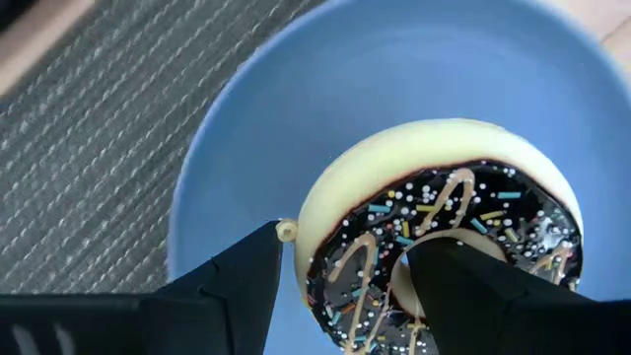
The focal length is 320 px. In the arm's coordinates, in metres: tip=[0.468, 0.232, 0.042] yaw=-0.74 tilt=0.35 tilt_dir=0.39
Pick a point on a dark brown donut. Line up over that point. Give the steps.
Dark brown donut: at (443, 227)
Where the gripper would land: (347, 236)
Gap right in the picture ≈ 0.020 m
Gap up in the picture ≈ 0.008 m
Picture right, in the arm's axes = (cos(yaw), sin(yaw)) = (cos(-0.74), sin(-0.74)) = (0.738, -0.674)
Picture up, in the arm's axes = (-sin(yaw), cos(yaw)) = (0.674, 0.738)
Move = gap right × picture right + gap up × picture up = 0.020 × (0.738, -0.674) + 0.008 × (0.674, 0.738) = (0.020, -0.008) m
Target = tip + move = (0.468, 0.232) + (0.020, -0.008) = (0.488, 0.224) m
Length of the move = √(0.020² + (-0.008)²) = 0.022 m
Already lined up (within 0.02 m)? 0.022 ≥ 0.02, so no
